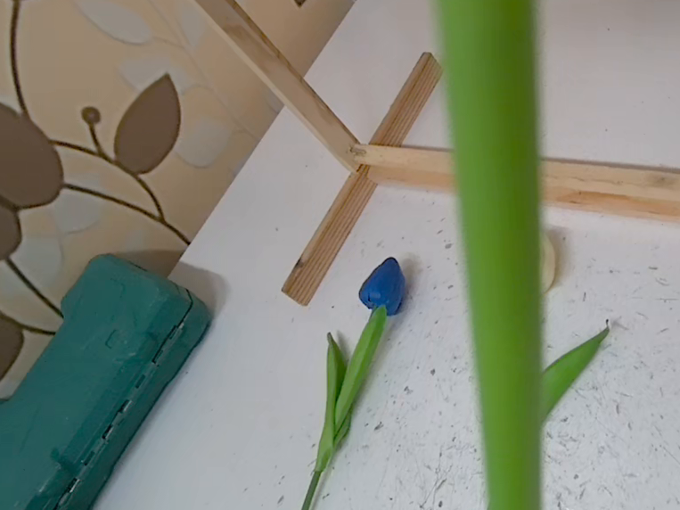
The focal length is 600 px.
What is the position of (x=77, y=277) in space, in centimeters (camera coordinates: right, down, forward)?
(-27.3, 3.0, 78.8)

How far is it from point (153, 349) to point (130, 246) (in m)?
0.206

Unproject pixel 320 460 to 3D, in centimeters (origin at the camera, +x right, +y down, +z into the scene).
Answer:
(-1.2, 14.4, 46.3)

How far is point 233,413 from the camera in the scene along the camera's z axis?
57.0 centimetres

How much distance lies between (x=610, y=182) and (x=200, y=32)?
22.88 inches

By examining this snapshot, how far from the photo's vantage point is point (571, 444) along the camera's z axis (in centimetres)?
33.7

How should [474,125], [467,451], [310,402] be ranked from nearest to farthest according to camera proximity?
[474,125], [467,451], [310,402]

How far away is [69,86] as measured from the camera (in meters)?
0.757

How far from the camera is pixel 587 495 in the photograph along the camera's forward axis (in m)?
0.315

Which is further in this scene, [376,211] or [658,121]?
[376,211]

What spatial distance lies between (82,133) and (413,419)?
0.511 m

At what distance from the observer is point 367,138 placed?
662mm

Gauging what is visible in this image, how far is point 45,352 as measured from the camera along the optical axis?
73.5 centimetres

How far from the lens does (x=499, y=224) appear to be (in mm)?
45

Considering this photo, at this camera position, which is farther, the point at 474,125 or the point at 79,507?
the point at 79,507

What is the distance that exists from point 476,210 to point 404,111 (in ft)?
1.977

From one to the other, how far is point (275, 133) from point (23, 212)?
0.265 m

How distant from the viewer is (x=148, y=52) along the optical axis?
0.792 m

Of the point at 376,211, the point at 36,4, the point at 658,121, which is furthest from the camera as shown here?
the point at 36,4

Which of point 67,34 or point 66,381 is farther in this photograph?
point 67,34

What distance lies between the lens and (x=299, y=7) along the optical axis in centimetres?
87.9

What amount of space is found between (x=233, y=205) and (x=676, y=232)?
1.735ft

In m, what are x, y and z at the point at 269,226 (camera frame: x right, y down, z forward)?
(-0.065, -0.025, 0.697)
